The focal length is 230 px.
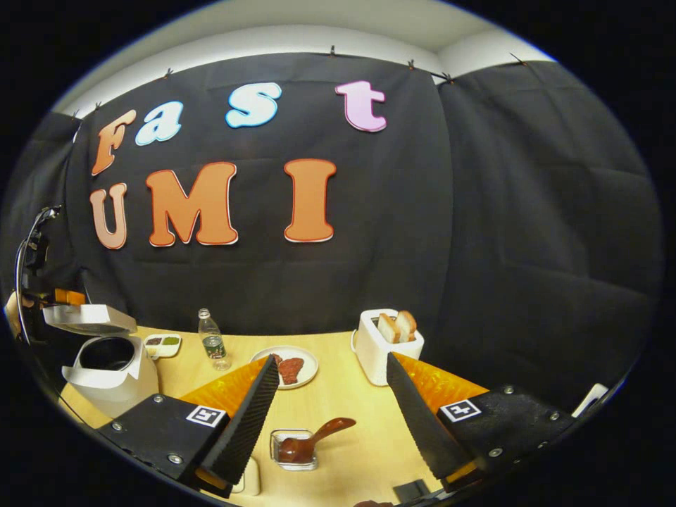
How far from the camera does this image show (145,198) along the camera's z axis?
0.573 m

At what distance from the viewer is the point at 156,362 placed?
47.1 cm

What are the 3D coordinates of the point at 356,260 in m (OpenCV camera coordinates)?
(0.065, 0.026, 0.780)

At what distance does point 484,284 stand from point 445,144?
0.633 meters

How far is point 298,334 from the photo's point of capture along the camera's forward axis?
81.3cm

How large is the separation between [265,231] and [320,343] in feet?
1.510

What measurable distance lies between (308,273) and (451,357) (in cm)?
68.9

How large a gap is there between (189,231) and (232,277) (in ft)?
0.783

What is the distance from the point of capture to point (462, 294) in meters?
0.748

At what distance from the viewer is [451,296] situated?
79.6 centimetres

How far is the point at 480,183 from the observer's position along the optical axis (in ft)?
2.174

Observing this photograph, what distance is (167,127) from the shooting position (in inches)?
20.58

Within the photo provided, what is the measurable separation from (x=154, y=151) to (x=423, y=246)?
1105mm

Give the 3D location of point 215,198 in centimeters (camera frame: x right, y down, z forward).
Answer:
(-39.6, -20.7, 63.5)

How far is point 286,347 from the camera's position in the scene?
63.8 centimetres

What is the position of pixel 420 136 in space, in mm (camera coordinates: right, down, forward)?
(322, -511, 717)

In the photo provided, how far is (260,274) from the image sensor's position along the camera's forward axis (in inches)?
28.84

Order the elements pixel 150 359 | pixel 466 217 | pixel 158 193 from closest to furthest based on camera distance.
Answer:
1. pixel 150 359
2. pixel 158 193
3. pixel 466 217

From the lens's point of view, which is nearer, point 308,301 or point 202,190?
point 202,190

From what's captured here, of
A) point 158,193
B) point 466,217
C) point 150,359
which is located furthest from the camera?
point 466,217

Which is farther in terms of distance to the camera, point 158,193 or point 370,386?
point 158,193

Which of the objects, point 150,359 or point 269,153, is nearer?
point 150,359

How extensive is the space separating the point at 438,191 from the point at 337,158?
0.404 metres
